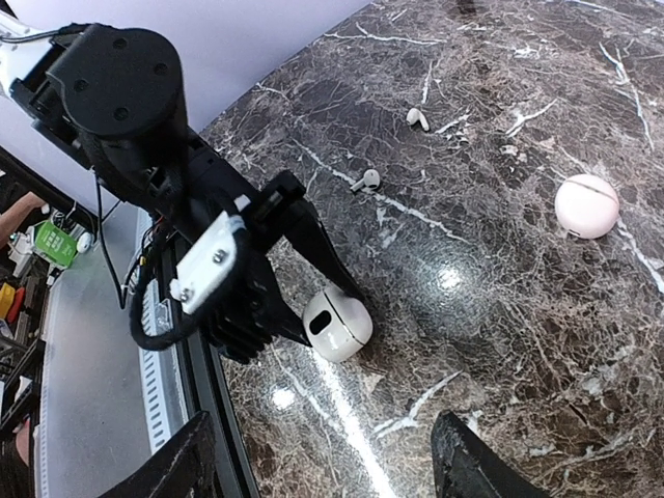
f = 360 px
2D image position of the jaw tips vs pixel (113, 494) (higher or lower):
Higher.
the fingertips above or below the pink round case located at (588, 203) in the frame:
Below.
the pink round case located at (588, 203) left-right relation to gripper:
Right.
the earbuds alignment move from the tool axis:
4 centimeters right, 0 centimeters up.
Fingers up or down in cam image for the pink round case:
Up.
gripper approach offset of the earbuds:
27 centimeters.
